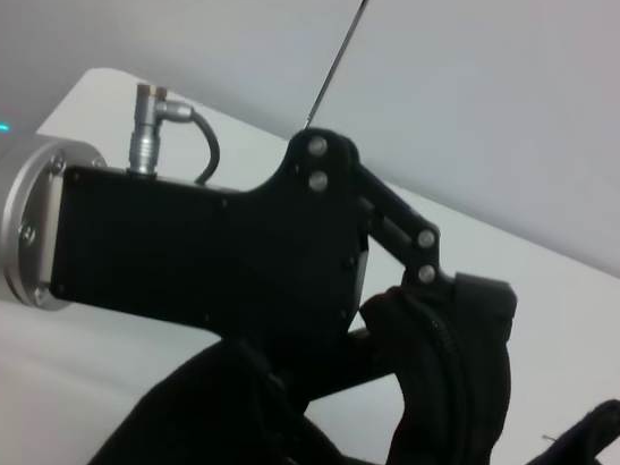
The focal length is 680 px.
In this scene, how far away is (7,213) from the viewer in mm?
182

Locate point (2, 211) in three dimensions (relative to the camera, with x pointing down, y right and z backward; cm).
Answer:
(-0.5, -8.0, -18.2)

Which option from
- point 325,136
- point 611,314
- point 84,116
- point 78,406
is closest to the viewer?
point 325,136

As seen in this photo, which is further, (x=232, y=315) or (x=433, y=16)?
(x=433, y=16)

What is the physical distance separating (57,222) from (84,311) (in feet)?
0.692

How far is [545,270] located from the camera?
62.3 cm

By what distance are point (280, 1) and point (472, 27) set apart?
158mm

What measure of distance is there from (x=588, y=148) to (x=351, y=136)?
210 millimetres

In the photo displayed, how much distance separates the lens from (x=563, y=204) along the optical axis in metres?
0.647

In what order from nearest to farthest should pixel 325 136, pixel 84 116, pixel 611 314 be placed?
pixel 325 136
pixel 84 116
pixel 611 314

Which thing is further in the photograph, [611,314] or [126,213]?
[611,314]

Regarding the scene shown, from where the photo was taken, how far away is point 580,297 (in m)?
0.615

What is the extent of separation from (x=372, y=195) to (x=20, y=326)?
10.19 inches

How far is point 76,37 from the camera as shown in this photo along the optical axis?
0.614 m

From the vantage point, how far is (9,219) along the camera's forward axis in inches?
7.17

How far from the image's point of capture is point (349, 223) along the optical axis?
180 mm

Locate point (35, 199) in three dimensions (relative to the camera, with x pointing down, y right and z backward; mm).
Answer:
(-9, -74, -188)

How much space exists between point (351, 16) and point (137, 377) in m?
0.345

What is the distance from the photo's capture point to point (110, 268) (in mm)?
191

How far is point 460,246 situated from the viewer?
59.5cm

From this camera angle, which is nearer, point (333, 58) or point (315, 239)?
point (315, 239)

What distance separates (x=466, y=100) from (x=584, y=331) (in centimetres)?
22.0

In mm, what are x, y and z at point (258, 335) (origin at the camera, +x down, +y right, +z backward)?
(28, -14, -187)
